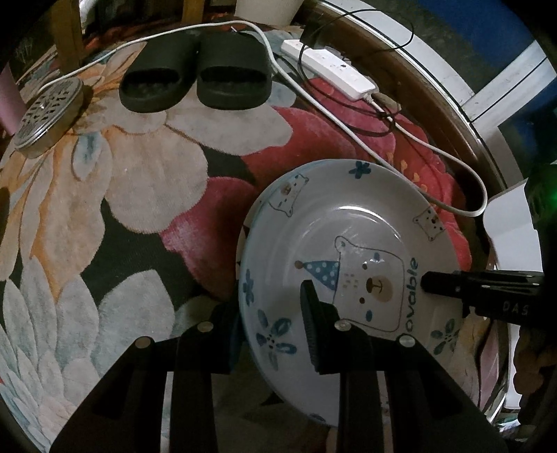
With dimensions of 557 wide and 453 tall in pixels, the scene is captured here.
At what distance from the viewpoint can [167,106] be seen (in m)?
0.196

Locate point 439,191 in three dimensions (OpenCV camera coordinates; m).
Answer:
(0.296, -0.075, 0.304)

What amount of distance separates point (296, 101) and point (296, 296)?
256mm

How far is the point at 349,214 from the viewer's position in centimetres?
15.3

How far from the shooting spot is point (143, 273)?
0.486ft

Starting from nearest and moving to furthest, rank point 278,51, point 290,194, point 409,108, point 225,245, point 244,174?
point 290,194 < point 225,245 < point 244,174 < point 278,51 < point 409,108

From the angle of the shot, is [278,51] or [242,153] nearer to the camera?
[242,153]

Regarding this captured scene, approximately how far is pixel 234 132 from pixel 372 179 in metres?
0.151

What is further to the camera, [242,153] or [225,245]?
[242,153]

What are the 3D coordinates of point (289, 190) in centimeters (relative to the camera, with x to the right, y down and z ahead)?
(0.7, -2.5, 12.7)

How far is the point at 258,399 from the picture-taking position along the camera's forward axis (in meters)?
0.142

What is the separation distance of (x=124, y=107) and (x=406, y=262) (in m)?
0.353

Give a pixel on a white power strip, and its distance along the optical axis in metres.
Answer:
(331, 73), 0.276 metres

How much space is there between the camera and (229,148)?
20.4 centimetres

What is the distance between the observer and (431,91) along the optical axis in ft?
0.979

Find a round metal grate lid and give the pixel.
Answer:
(45,115)

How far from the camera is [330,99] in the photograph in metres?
0.282

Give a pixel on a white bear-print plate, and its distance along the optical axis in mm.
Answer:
(352, 244), 149 mm

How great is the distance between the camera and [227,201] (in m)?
0.187

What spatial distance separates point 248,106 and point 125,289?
23.2cm
